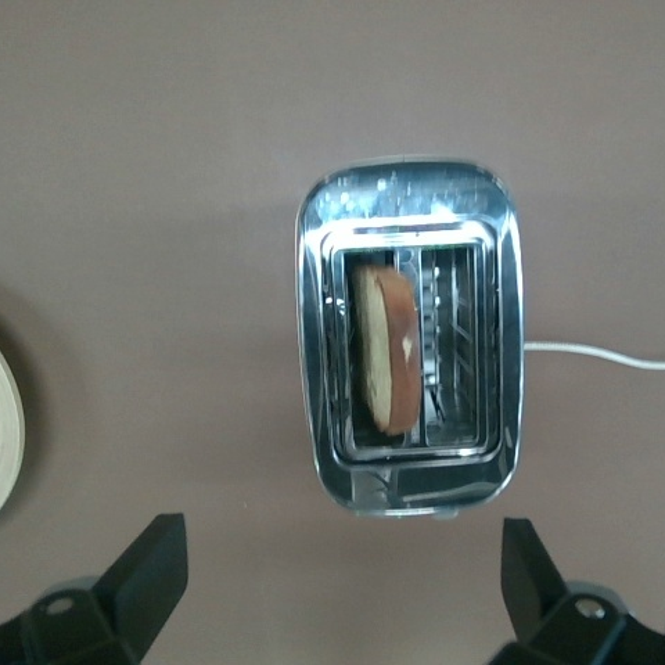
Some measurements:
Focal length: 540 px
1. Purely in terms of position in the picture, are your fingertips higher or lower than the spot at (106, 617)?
Higher.
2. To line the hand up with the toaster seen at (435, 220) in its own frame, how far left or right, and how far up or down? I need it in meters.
Right 0.046 m / up 0.112 m.
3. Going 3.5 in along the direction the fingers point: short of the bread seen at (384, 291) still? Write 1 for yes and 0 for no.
1
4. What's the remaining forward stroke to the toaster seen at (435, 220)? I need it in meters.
Around 0.205 m.
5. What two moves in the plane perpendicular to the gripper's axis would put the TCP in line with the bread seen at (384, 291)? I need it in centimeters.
Right 1.1 cm / up 6.7 cm.
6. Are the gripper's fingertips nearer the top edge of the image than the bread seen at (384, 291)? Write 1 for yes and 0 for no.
0.
